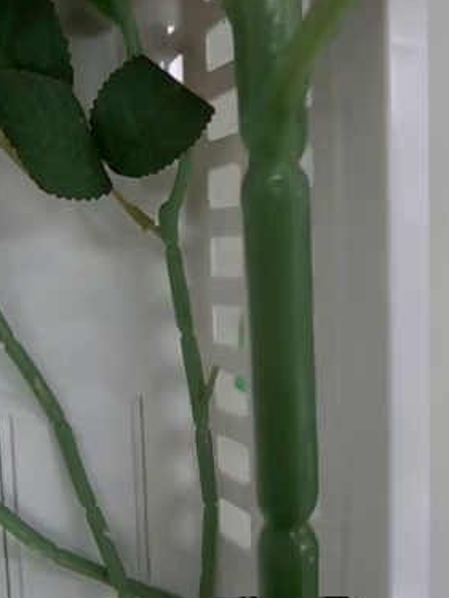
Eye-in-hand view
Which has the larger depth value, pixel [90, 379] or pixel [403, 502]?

pixel [90, 379]

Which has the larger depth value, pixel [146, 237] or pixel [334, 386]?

pixel [146, 237]

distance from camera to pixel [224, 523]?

9.5 inches

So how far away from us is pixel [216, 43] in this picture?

8.6 inches

